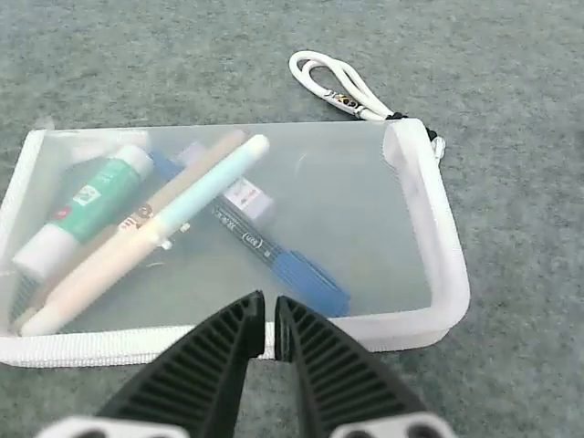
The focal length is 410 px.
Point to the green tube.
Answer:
[87, 205]

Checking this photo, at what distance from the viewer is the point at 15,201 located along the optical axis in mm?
205

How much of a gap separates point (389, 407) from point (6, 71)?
34.7 centimetres

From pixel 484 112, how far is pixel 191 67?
0.715ft

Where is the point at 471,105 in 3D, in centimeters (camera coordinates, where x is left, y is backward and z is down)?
(-12.6, -30.5, -8.4)

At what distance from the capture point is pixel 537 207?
0.257m

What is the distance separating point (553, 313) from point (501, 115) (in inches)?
5.91

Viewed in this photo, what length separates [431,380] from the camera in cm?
20.0

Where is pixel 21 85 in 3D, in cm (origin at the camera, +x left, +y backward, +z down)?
(19.7, -29.0, -9.5)

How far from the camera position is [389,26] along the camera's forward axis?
0.353 meters

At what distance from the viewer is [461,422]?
7.49 inches

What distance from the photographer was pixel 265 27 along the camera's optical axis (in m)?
0.337

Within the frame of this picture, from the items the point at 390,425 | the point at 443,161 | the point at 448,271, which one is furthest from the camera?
the point at 443,161

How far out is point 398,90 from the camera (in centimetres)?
30.7

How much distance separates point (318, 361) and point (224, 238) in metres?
0.124

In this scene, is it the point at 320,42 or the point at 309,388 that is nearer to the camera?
the point at 309,388

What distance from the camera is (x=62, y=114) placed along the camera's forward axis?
0.276m

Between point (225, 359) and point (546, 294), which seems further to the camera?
point (546, 294)
